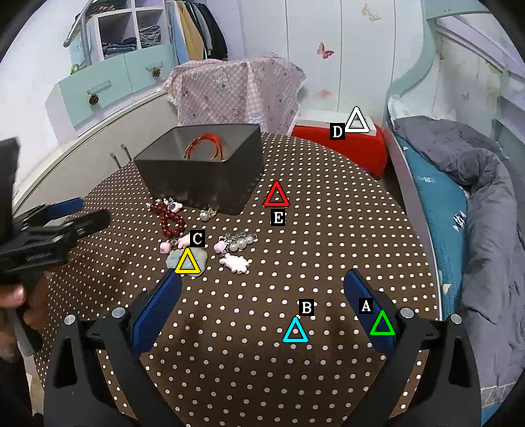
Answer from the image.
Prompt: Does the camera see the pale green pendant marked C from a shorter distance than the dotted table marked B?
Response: no

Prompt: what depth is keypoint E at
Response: 24.1cm

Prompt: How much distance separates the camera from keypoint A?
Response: 6.1cm

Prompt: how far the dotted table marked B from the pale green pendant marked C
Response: 11.1cm

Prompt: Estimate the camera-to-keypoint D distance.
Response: 121.9cm

